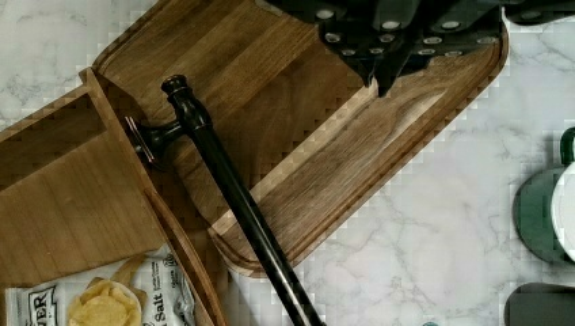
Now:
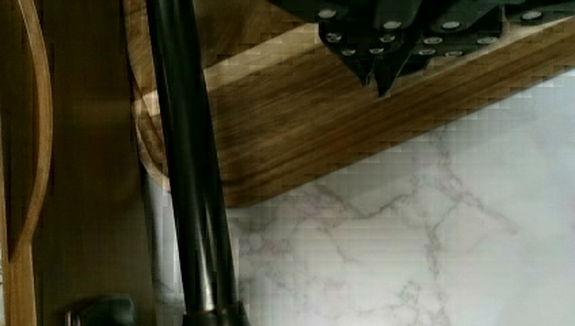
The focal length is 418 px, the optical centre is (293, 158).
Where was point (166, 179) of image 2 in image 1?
[244, 269]
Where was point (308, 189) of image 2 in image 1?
[323, 244]
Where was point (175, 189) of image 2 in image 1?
[272, 278]
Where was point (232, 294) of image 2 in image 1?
[318, 318]
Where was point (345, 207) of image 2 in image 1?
[346, 248]
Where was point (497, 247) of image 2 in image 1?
[431, 242]
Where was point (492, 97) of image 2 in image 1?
[403, 164]
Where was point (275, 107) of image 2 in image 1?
[291, 207]
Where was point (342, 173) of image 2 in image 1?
[338, 229]
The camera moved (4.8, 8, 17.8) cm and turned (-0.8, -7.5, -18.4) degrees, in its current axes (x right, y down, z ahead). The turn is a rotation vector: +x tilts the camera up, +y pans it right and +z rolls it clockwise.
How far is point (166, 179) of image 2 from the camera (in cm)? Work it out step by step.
Same point in image 1: (244, 269)
Lens distortion: small
Corrected for the turn = (244, 269) rotated by (0.8, 7.5, 18.4) degrees = (267, 249)
Shift in x = 267 - 166 = 101 px
Pixels from centre = 267 - 293 = -26 px
Depth = (focal length * move right - pixels from centre * move ahead) / shift = (418 * 4.8 - (-26) * 17.8) / 101 = (2006.4 - (-462.8)) / 101 = 2469.2 / 101 = 24.4 cm
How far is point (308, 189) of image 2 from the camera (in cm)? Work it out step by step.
Same point in image 1: (323, 244)
Lens distortion: small
Corrected for the turn = (323, 244) rotated by (0.8, 7.5, 18.4) degrees = (349, 253)
Shift in y = 253 - 189 = 64 px
Pixels from centre = 253 - 158 = 95 px
Depth = (focal length * move down - pixels from centre * move ahead) / shift = (418 * 8 - 95 * 17.8) / 64 = (3344 - 1691) / 64 = 1653 / 64 = 25.8 cm
